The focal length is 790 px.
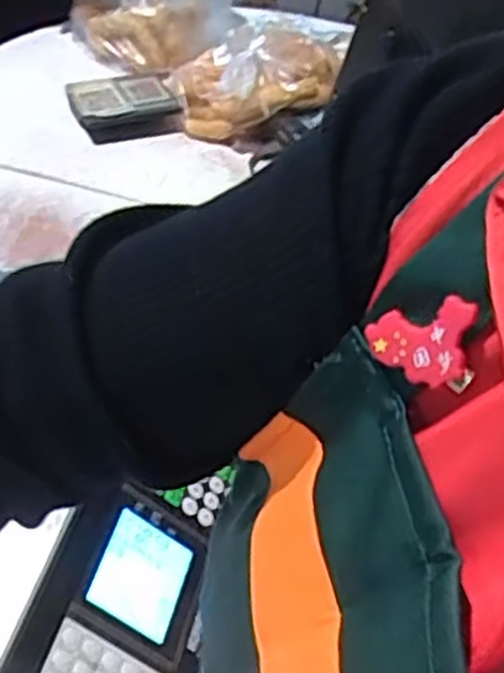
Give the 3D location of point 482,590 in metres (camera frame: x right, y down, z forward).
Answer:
(0.066, 0.075, 0.232)

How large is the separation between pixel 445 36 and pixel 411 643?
832 millimetres

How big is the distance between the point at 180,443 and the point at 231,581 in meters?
0.06

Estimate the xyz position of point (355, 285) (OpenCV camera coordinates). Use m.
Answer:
(0.032, -0.015, 0.264)

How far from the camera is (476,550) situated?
0.23 meters

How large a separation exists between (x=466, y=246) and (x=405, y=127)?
0.04 m

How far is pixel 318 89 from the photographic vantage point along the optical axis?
3.582 feet

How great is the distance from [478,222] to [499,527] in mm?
87

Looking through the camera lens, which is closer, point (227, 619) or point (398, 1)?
point (227, 619)

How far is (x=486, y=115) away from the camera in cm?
24.8

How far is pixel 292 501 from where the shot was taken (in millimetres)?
291

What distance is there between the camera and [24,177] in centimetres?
102.9

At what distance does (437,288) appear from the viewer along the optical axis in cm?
24.3

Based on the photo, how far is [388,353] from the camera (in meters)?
0.25

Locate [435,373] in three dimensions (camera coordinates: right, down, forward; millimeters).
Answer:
(53, 12, 238)

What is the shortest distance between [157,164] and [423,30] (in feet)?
1.21

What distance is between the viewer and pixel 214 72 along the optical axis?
1.14m

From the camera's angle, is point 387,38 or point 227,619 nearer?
point 227,619

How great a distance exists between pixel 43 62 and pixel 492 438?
112.2cm

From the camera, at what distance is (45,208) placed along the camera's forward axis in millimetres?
1002
